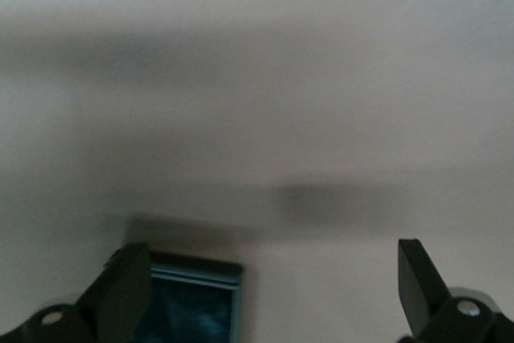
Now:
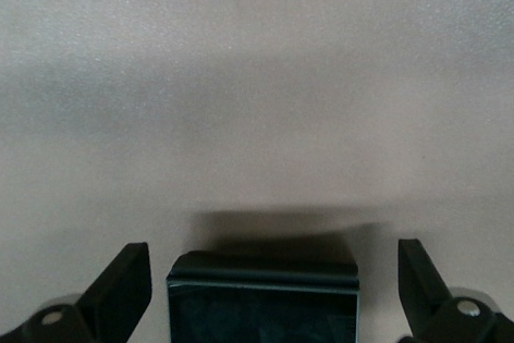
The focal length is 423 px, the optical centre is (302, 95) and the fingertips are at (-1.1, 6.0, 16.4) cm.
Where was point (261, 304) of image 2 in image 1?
[169, 289]
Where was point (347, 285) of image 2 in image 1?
[228, 282]
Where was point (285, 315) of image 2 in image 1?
[185, 299]
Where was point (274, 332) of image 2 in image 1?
[178, 310]
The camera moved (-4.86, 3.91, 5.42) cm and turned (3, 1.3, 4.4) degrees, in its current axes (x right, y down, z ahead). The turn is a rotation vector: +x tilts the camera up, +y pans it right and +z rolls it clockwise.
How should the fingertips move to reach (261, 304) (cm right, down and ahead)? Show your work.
In image 1: (169, 289)
Lens distortion: small
Without the rotation = (169, 289) rotated by (-3, -1.3, -4.4) degrees = (171, 328)
Shift in x = 171 - 261 = -90 px
Pixels from centre = 171 - 302 = -131 px
Depth = (focal length * move right - pixels from centre * move ahead) / shift = (423 * (-4.86) - (-131) * 5.42) / (-90) = (-2055.78 - (-710.02)) / (-90) = -1345.76 / (-90) = 15.0 cm
Right of the camera = (x - centre x) * depth / focal length = (261 - 302) * 15.0 / 423 = -1.5 cm
Down from the camera = (y - centre y) * depth / focal length = (304 - 95) * 15.0 / 423 = 7.4 cm
From the fingertips = (right, down, depth) - fingertips = (-1.5, 7.4, 15.0) - (-1.1, 6.0, 16.4) = (-0.4, 1.4, -1.4) cm
Would the fingertips close on that exact spot? maybe
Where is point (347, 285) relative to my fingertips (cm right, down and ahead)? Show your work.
In image 1: (228, 282)
Lens distortion: small
Without the rotation = (228, 282) rotated by (-3, -1.3, -4.4) degrees = (232, 316)
Shift in x = 232 - 347 = -115 px
Pixels from centre = 232 - 302 = -70 px
Depth = (focal length * move right - pixels from centre * move ahead) / shift = (423 * (-4.86) - (-70) * 5.42) / (-115) = (-2055.78 - (-379.4)) / (-115) = -1676.38 / (-115) = 14.6 cm
Right of the camera = (x - centre x) * depth / focal length = (347 - 302) * 14.6 / 423 = 1.6 cm
Down from the camera = (y - centre y) * depth / focal length = (285 - 95) * 14.6 / 423 = 6.6 cm
From the fingertips = (right, down, depth) - fingertips = (1.6, 6.6, 14.6) - (-1.1, 6.0, 16.4) = (2.7, 0.6, -1.8) cm
Would the fingertips close on that exact spot? maybe
